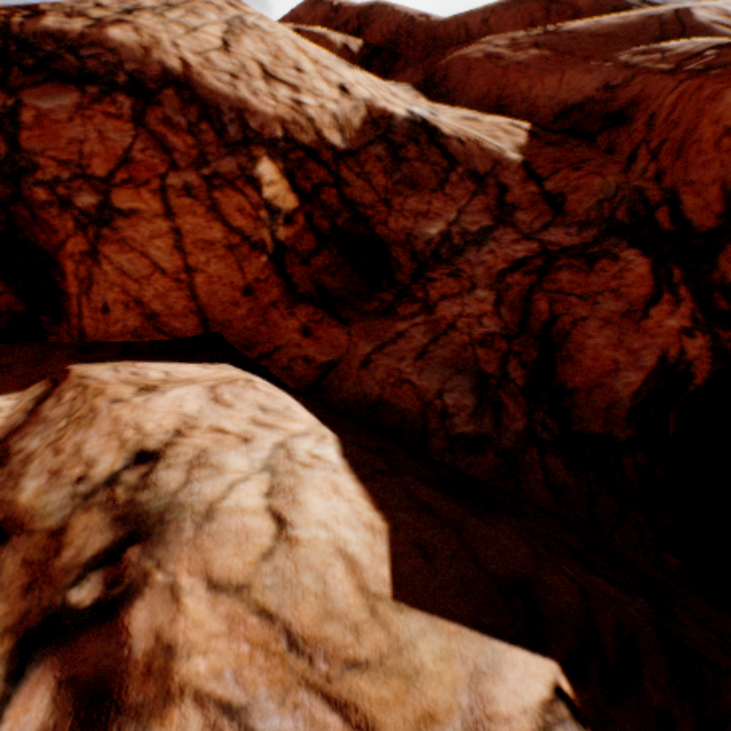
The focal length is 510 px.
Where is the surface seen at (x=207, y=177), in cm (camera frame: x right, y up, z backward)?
(-248, 296, -770)

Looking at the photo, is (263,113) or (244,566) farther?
(263,113)

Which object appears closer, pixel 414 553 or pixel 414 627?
pixel 414 627

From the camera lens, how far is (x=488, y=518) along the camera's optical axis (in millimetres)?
5540

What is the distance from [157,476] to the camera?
4.81 m

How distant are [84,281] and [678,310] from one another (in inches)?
368

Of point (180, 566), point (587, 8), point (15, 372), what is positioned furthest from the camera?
point (587, 8)

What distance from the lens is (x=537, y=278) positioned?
869cm

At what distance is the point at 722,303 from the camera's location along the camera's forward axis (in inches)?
313

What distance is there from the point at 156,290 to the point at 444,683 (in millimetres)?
6569

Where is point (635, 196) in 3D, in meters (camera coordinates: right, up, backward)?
(4.56, 2.89, -8.60)

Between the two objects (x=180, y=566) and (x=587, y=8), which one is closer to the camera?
(x=180, y=566)

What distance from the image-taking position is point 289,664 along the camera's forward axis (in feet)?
12.6

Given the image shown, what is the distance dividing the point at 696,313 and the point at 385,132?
5.94 meters

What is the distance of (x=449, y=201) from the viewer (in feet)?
29.6

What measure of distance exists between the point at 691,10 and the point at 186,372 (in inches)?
579

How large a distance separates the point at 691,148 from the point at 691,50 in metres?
3.50

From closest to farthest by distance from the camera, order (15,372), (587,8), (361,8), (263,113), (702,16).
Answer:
(15,372), (263,113), (702,16), (587,8), (361,8)

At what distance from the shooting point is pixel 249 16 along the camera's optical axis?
31.2 feet

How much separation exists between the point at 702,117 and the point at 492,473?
21.4 feet

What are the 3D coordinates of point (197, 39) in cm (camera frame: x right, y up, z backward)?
(-294, 572, -839)

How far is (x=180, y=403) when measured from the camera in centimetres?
593

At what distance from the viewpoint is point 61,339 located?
26.6ft
